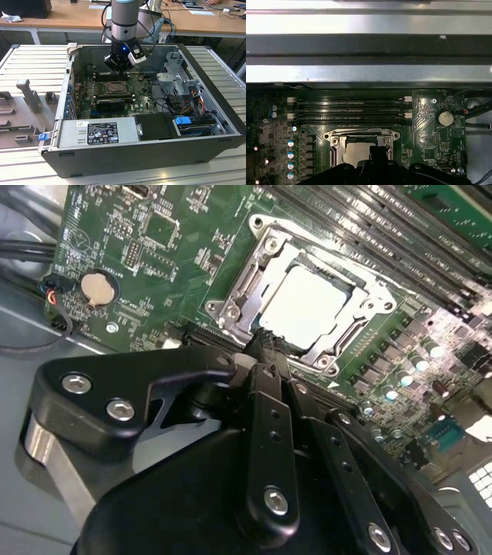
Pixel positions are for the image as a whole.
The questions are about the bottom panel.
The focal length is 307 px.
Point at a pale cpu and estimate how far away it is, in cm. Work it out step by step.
Position in the image: (307, 304)
Edge pixels: (276, 292), (333, 327)
Apparent span = √((333 - 276)² + (327 - 292)²) = 67 px
Physical span ≈ 4.3 cm
Depth = focal length × physical span / apparent span = 307 × 4.3 / 67 = 19.7 cm
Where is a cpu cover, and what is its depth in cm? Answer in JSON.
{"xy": [253, 309], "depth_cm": 18.5}
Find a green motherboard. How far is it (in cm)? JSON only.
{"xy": [153, 263], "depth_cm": 18.0}
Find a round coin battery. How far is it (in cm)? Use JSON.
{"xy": [101, 286], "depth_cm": 18.2}
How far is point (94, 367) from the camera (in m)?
0.077
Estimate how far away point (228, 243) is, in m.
0.172
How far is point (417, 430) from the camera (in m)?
0.242
